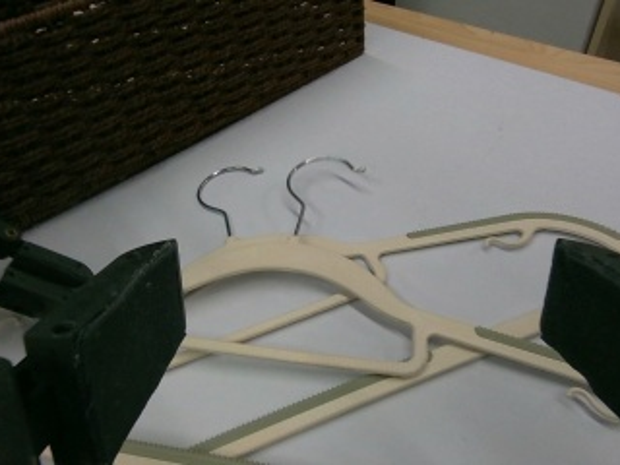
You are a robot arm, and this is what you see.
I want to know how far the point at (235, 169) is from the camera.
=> approx. 32.5 cm
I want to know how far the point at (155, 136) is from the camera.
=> approx. 32.7 cm
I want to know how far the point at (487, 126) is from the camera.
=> approx. 32.0 cm
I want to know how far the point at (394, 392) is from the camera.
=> approx. 19.2 cm
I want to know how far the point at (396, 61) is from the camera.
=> approx. 41.3 cm
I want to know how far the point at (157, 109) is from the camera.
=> approx. 31.8 cm
